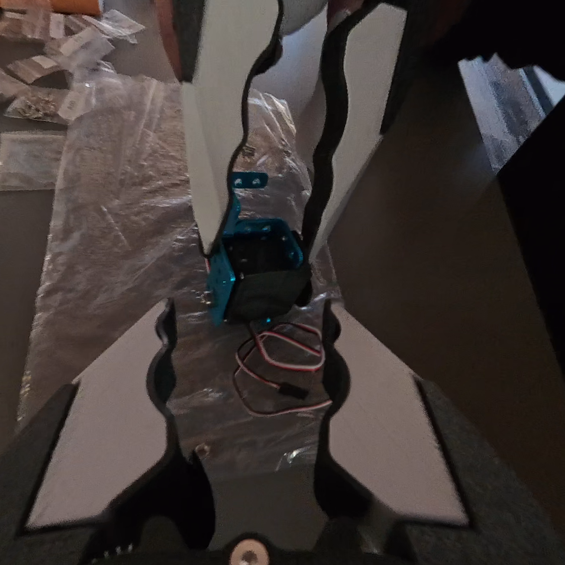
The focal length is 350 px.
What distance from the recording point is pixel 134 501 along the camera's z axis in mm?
57

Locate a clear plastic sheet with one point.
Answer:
(117,207)

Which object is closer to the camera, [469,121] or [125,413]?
[125,413]

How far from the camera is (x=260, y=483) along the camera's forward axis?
0.501ft

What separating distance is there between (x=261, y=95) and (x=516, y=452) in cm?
32.6

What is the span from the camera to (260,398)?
177 millimetres

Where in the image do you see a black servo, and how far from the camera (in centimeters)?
[266, 279], 16.0 centimeters

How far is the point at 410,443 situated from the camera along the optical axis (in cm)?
7.2

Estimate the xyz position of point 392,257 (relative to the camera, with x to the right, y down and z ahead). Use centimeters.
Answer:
(7.5, -1.5, 25.3)

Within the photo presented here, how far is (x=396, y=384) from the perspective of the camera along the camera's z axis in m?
0.090

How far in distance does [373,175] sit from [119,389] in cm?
26.8

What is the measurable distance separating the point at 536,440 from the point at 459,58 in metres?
0.379

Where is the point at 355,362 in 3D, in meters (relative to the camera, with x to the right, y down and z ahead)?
(0.020, 0.023, 0.098)

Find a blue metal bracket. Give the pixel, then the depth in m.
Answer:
(221, 284), 0.163 m

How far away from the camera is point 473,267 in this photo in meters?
0.263

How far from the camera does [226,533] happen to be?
13.8cm

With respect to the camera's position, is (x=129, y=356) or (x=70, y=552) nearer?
(x=70, y=552)

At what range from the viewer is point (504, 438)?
192 millimetres

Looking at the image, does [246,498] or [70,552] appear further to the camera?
[246,498]

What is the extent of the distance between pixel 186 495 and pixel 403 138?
0.325 metres
